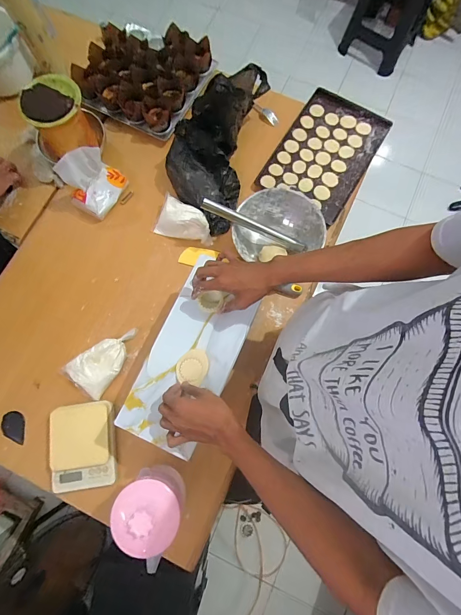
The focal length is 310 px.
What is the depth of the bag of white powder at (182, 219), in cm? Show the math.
Opposite edges: (156, 220), (212, 242)
Physical size: about 15.2 cm
Size in pixels = sqrt((212 - 156)^2 + (242 - 220)^2) = 60 px
Distance from the camera = focal length * physical size / size in pixels = 310 * 15.2 / 60 = 78.5 cm
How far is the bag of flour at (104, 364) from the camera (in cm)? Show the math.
Opposite edges: (134, 328), (82, 391)
Physical size: about 19.2 cm
Size in pixels = sqrt((134 - 82)^2 + (391 - 328)^2) = 82 px
Distance from the camera = focal length * physical size / size in pixels = 310 * 19.2 / 82 = 72.6 cm
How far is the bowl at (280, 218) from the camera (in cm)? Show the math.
Opposite edges: (231, 228), (326, 228)
Physical size: about 23.7 cm
Size in pixels = 326 - 231 = 95 px
Distance from the camera = focal length * physical size / size in pixels = 310 * 23.7 / 95 = 77.3 cm
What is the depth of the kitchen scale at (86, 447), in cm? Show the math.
Opposite edges: (82, 403), (82, 490)
Physical size: about 19.3 cm
Size in pixels = 490 - 403 = 87 px
Distance from the camera = focal length * physical size / size in pixels = 310 * 19.3 / 87 = 68.8 cm
